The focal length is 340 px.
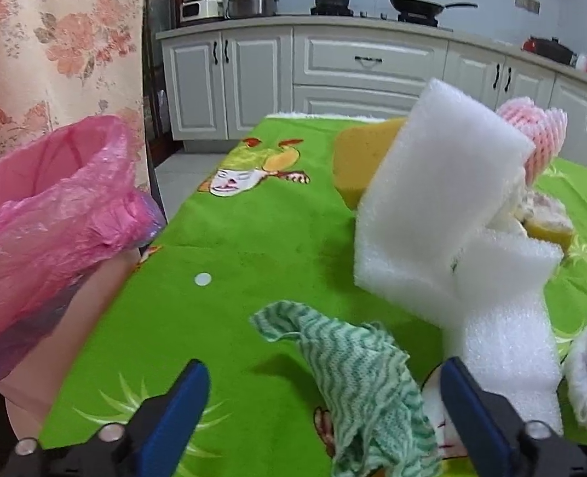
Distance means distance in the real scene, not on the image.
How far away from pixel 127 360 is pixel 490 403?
0.564ft

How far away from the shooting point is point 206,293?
0.199 metres

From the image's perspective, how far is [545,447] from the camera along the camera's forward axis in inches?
2.01

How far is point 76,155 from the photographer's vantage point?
296 mm

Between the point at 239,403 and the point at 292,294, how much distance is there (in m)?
0.072

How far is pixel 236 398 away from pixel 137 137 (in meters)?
0.604

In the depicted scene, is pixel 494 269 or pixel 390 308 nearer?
pixel 494 269

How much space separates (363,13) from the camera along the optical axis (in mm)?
1475

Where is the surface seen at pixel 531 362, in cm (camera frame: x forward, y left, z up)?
(11.0, -10.0, -5.0)

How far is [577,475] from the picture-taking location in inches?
1.67

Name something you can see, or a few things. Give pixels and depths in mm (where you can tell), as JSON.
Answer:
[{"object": "green-and-white striped cloth", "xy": [370, 397], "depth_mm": 111}, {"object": "pink bag", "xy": [19, 243]}]

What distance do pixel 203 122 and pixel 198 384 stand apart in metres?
1.954

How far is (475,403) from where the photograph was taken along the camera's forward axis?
0.252 ft

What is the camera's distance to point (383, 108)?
5.132 ft

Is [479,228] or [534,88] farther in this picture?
[534,88]

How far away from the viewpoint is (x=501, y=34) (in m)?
1.530

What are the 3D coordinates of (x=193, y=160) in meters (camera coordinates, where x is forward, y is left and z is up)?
(1.933, 0.604, 0.475)

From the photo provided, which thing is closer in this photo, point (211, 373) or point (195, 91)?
point (211, 373)
